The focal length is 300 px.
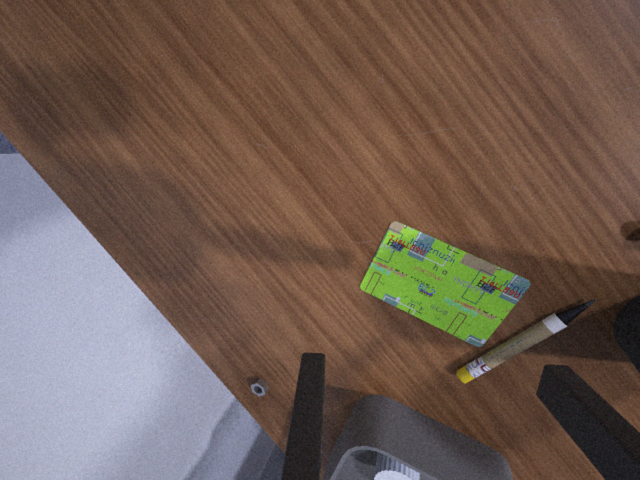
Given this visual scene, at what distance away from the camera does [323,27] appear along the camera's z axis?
0.527ft

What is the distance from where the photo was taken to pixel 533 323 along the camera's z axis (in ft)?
0.578

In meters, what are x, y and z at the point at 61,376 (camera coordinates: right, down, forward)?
(-0.314, 0.166, 0.359)

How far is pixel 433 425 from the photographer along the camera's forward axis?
215 mm

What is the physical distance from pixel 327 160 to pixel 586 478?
272 mm

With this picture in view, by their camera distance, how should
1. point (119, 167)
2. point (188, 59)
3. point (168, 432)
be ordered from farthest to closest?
point (168, 432)
point (119, 167)
point (188, 59)

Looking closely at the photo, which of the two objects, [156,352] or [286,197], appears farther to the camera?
[156,352]

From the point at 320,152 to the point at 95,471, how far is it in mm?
434

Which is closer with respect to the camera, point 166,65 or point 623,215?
point 623,215

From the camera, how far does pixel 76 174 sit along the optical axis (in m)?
0.252

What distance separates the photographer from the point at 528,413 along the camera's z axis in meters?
0.196

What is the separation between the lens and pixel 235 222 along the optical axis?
218mm

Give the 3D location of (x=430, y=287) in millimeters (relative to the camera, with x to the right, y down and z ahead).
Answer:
(70, 30, 188)

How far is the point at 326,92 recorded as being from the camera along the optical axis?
171 mm

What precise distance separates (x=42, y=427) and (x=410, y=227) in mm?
443

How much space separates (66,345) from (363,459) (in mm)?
388

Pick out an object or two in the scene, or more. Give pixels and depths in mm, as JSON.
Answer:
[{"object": "pen", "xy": [521, 342], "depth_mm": 174}, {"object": "nut", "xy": [259, 387], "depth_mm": 266}, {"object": "cap", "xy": [392, 469], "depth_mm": 215}, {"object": "card", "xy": [442, 284], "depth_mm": 185}]

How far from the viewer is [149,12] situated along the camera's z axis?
0.615 feet
